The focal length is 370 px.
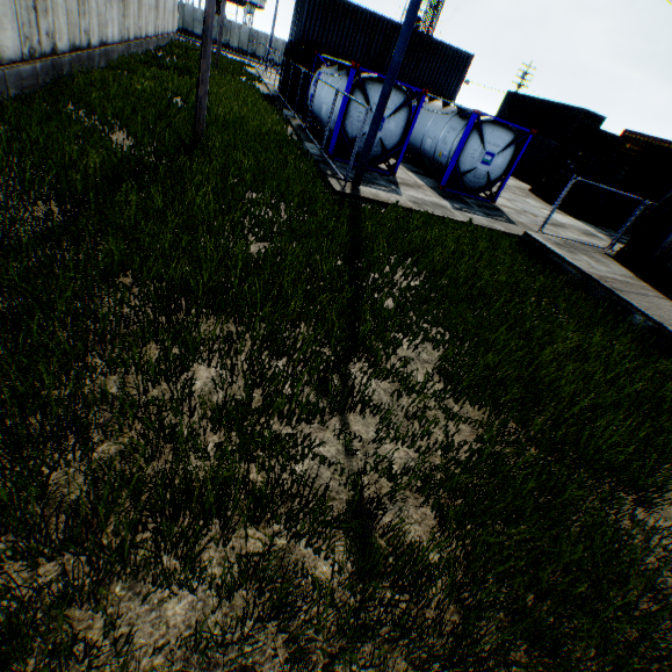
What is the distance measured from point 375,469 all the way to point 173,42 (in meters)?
42.3

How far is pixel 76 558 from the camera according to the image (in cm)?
239

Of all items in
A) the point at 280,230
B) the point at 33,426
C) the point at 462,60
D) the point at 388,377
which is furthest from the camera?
the point at 462,60

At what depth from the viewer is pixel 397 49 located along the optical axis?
998 centimetres

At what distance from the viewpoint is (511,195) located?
20.8m

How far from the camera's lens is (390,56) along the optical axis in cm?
2480

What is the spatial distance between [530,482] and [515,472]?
0.71 ft

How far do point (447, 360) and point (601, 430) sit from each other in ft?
6.52

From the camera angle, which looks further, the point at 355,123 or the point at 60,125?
the point at 355,123

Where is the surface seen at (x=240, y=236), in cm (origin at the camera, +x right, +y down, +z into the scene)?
(-160, -167, 616)

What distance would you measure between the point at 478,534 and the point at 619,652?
1164mm

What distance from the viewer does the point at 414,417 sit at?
4360mm

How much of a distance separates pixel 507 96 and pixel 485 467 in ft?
166

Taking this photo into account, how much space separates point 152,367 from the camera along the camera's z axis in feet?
11.4

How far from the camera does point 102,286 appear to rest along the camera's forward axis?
13.9 ft

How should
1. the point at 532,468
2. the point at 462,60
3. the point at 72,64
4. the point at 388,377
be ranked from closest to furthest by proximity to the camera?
the point at 532,468 → the point at 388,377 → the point at 72,64 → the point at 462,60

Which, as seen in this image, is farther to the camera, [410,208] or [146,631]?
[410,208]

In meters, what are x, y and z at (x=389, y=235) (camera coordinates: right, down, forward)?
(1.21, -2.31, 8.56)

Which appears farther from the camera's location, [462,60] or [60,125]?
[462,60]

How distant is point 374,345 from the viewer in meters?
5.14

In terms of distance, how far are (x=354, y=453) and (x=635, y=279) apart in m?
11.5

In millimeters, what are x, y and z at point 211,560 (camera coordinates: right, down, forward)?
(-836, 1503, 2460)

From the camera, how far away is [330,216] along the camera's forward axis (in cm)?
829
